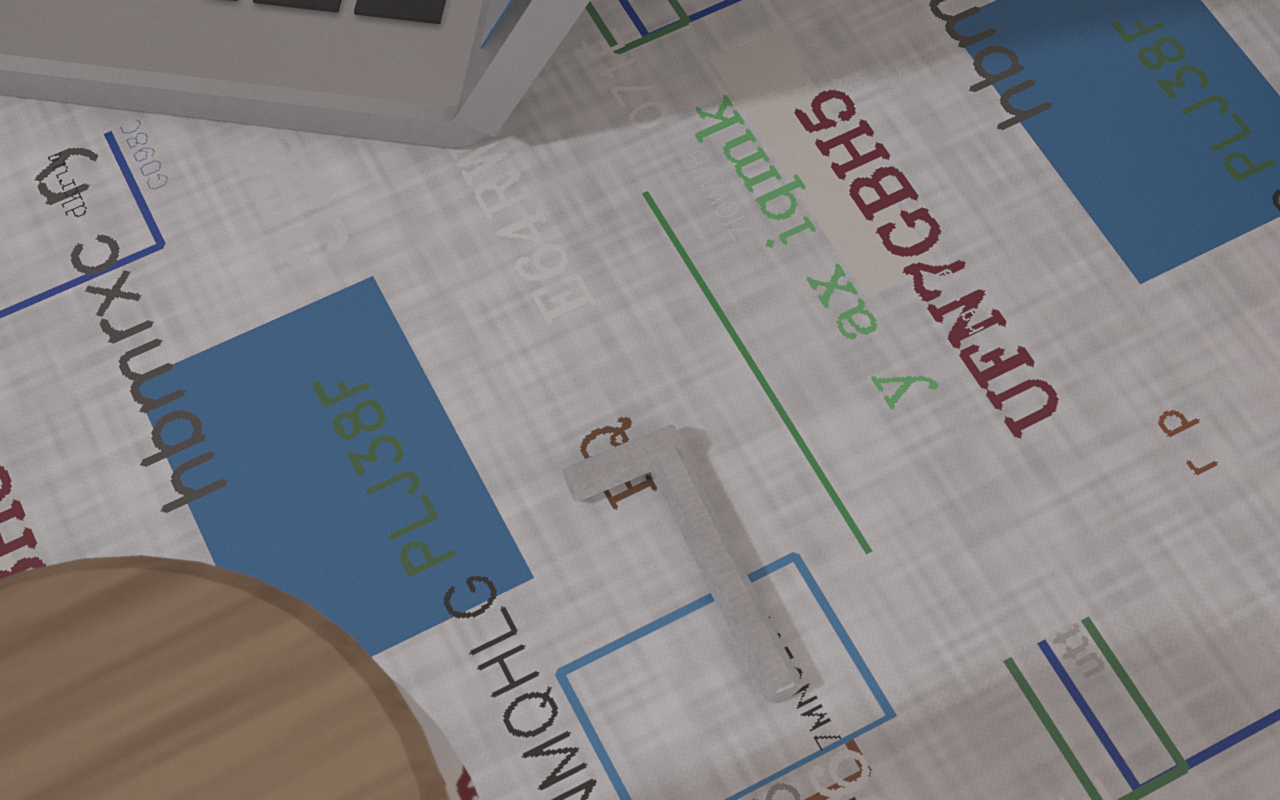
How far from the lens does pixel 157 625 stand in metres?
0.163

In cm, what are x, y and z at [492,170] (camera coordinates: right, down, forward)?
(-2.7, -4.2, 35.7)

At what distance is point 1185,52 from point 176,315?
0.628ft

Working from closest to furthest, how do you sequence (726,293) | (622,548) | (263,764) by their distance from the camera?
(263,764), (622,548), (726,293)

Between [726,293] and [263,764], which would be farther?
[726,293]

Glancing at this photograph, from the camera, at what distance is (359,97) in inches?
13.79

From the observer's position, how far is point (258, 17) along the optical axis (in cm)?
35.9

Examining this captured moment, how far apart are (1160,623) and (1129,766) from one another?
0.025 m

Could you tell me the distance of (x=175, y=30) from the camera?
0.357 meters

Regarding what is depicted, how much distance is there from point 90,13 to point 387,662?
13.6cm

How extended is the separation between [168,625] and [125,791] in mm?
14

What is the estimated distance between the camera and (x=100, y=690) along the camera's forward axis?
6.33 inches

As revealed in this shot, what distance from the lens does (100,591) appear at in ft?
0.540

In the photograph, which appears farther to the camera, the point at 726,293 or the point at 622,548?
the point at 726,293

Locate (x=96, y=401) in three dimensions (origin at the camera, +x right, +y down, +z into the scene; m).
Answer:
(-0.093, 0.000, 0.336)

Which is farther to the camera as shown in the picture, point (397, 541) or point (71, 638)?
point (397, 541)

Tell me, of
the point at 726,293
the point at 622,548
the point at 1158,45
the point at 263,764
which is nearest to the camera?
the point at 263,764

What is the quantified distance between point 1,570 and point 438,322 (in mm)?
84

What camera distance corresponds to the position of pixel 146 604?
16.4 cm

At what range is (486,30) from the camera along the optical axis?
343 mm

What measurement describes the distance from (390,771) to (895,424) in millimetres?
188

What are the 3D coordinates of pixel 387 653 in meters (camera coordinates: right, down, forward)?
(-0.041, 0.041, 0.315)

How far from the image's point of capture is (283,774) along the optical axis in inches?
6.19
